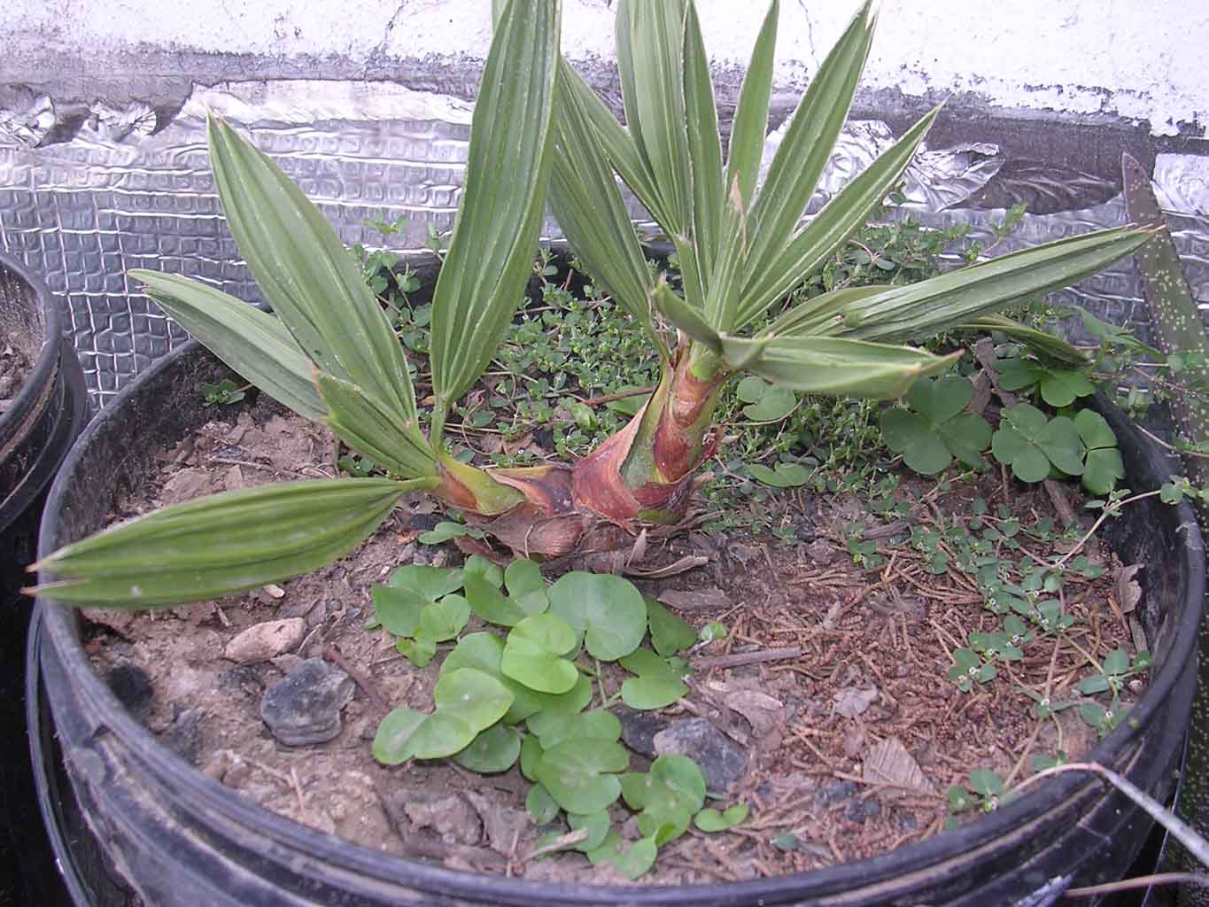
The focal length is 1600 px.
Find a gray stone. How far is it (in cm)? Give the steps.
Location: (307, 702)
Endpoints: (272, 732), (344, 672)
Span in the image = sqrt((344 - 272)**2 + (732 - 672)**2) = 94 px
Physical span ~ 2.5 cm
Distance = focal length * physical span / span in the image = 1600 * 2.5 / 94 = 42.6 cm
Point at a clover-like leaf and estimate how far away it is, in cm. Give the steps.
Location: (936, 426)
Endpoints: (883, 437), (982, 417)
Span in the image = sqrt((982 - 883)**2 + (437 - 417)**2) = 101 px
Physical span ~ 3.3 cm
Distance = focal length * physical span / span in the image = 1600 * 3.3 / 101 = 52.3 cm
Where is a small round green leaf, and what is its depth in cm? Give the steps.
Location: (583, 774)
Endpoints: (538, 780), (628, 764)
Span in the image = sqrt((628 - 538)**2 + (780 - 764)**2) = 91 px
Physical span ~ 2.4 cm
Distance = focal length * physical span / span in the image = 1600 * 2.4 / 91 = 42.2 cm
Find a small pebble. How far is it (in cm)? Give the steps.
Location: (266, 639)
Endpoints: (224, 655), (305, 625)
Span in the image = sqrt((305 - 224)**2 + (655 - 625)**2) = 86 px
Physical span ~ 2.5 cm
Distance = focal length * physical span / span in the image = 1600 * 2.5 / 86 = 46.5 cm
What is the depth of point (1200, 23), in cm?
68.0
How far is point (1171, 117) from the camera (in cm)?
68.4
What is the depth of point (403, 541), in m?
0.51
